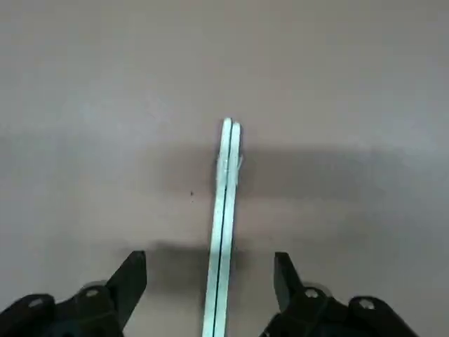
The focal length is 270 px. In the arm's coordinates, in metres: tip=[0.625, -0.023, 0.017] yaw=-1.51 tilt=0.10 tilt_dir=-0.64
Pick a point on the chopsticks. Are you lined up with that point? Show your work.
Chopsticks: pixel (225, 210)
Spot straight below the gripper: (211, 252)
Error right in the image ≈ 0.010 m
Error up in the image ≈ 0.026 m
Image right, in the arm's axes = (cos(yaw), sin(yaw)) = (cos(-1.51), sin(-1.51)) = (0.061, -0.998)
Image up, in the arm's axes = (-sin(yaw), cos(yaw)) = (0.998, 0.061)
Move = error right · image right + error up · image up = 0.010 · (0.061, -0.998) + 0.026 · (0.998, 0.061) = (0.027, -0.008) m
Target = tip + move = (0.625, -0.023) + (0.027, -0.008) = (0.652, -0.031) m
Distance to move = √(0.027² + (-0.008)²) = 0.028 m
Lined up (within 0.02 m)? 0.028 ≥ 0.02, so no
